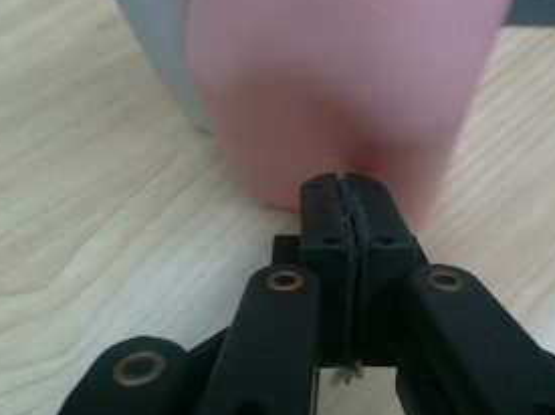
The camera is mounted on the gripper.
In terms of distance from the camera, does pixel [331, 59] exceed pixel [51, 133]? Yes or no? no
distance pixel [53, 226] and pixel [206, 295]
Report lengths in cm. Roughly is fine. Don't use digits. seven centimetres
Is it the case that pixel [263, 75] lies farther from the camera than pixel [453, 236]? Yes or no? no
